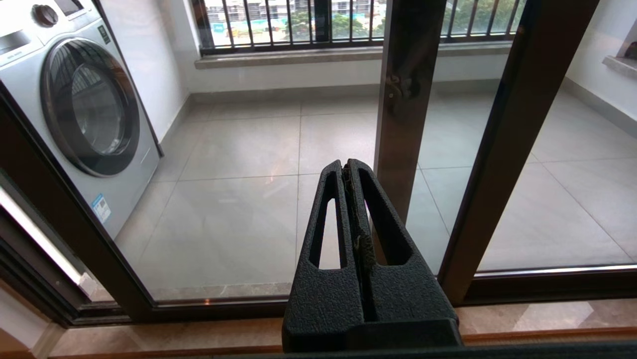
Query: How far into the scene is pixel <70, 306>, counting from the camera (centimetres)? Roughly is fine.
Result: 102 cm
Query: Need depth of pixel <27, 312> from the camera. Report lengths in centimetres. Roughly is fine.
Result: 90 cm
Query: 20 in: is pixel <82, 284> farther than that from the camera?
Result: yep
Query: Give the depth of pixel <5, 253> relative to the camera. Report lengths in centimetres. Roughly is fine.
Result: 83 cm
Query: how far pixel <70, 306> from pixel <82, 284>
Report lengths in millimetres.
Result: 91 mm
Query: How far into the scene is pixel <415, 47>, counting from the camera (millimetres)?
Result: 470 mm
